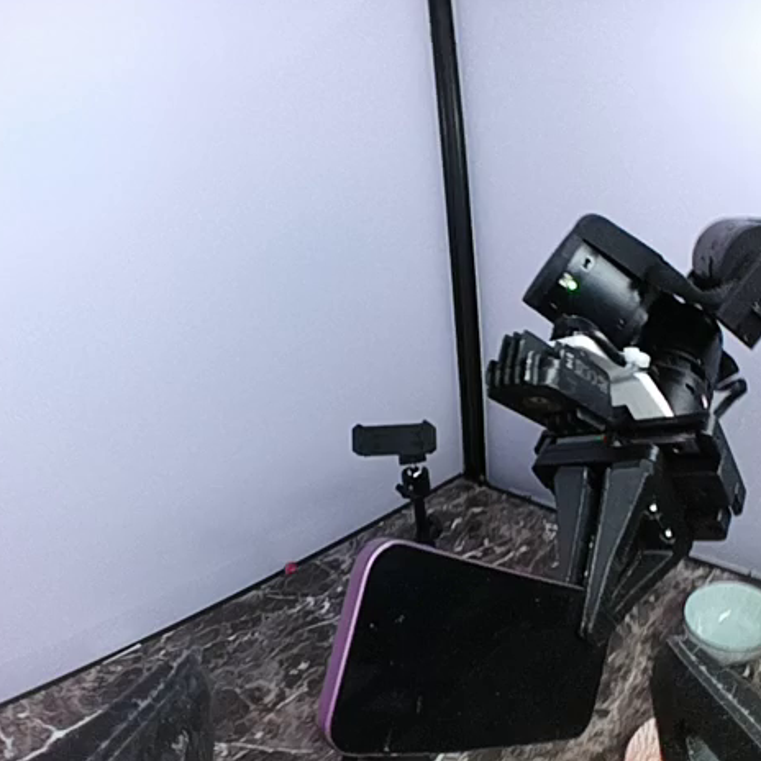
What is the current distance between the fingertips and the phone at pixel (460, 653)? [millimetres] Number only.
92
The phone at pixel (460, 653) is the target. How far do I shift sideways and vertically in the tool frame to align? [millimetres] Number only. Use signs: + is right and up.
(10, -67)
